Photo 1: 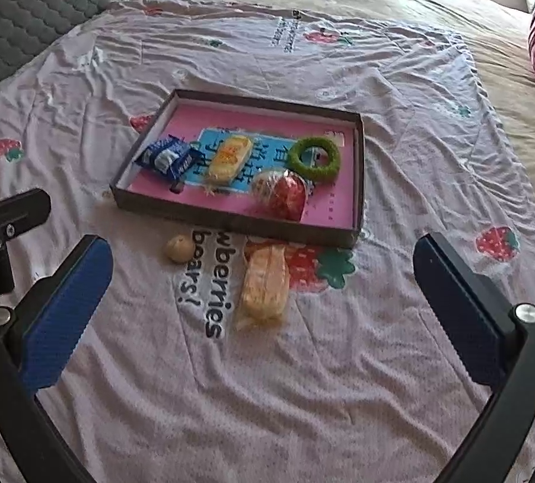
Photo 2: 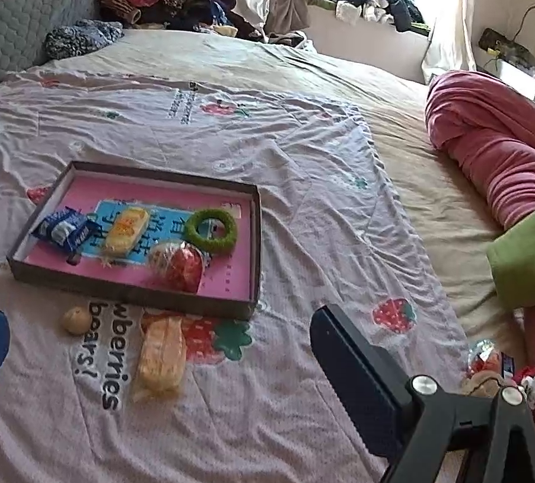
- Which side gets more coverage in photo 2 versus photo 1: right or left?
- Right.
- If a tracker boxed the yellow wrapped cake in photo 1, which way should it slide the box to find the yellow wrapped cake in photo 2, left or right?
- Left.
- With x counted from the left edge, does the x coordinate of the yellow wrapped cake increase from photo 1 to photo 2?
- No.
